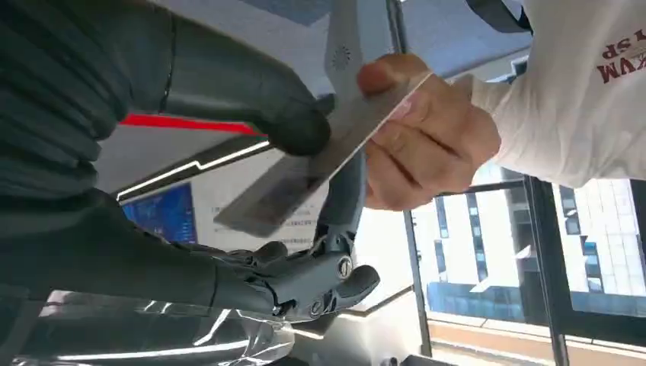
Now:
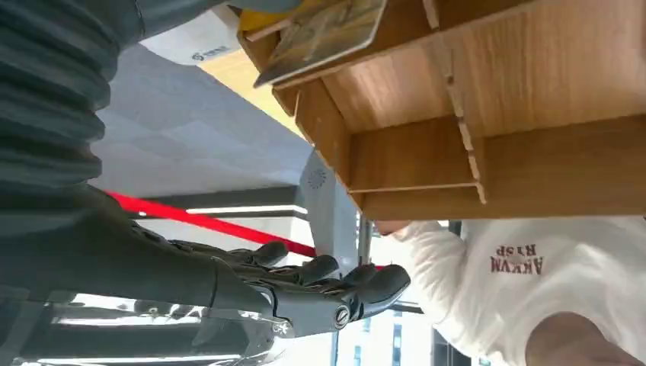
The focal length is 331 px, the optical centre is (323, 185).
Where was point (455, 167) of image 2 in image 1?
out of view
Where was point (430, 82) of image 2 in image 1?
out of view
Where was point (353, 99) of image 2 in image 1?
out of view
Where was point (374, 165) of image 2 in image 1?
out of view
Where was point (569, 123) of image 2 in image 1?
out of view
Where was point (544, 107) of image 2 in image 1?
out of view
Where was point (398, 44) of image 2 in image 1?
out of view
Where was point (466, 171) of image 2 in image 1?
out of view
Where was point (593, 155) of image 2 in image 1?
out of view
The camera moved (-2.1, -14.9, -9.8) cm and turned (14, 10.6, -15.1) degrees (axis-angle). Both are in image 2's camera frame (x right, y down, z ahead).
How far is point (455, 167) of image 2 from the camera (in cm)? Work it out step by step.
Same point in image 1: out of view, so can't triangulate
Estimated depth ≈ 23.0 cm
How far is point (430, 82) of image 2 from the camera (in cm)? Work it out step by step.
Same point in image 1: out of view, so can't triangulate
Estimated depth ≈ 22.9 cm
